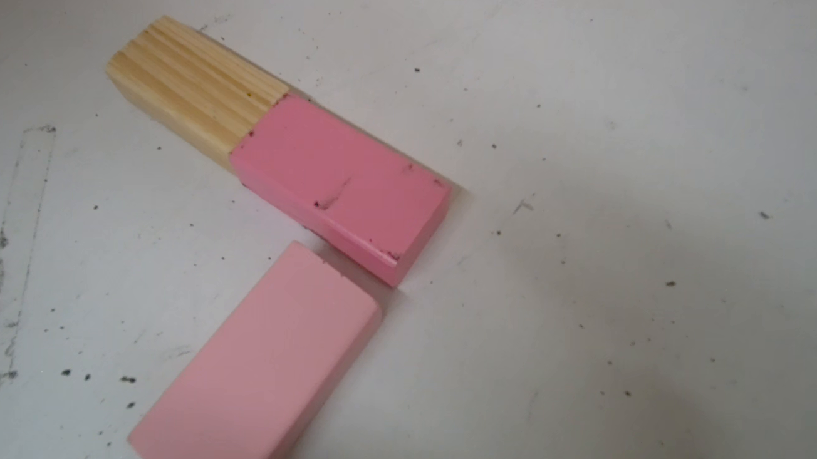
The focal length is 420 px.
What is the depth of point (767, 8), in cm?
16.3
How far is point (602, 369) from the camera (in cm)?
11.3
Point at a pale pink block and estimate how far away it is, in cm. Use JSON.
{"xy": [257, 376], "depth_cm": 10.5}
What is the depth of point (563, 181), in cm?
13.5
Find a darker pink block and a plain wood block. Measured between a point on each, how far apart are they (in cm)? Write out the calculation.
Darker pink block: at (341, 194), depth ≈ 12.2 cm
Plain wood block: at (197, 84), depth ≈ 14.0 cm
Gap in the image plane ≈ 6.1 cm
Depth gap = 14.0 − 12.2 = 1.8 cm
Total distance = √(gap in the image plane² + depth gap²) = √(6.1² + 1.8²) = 6.4 cm
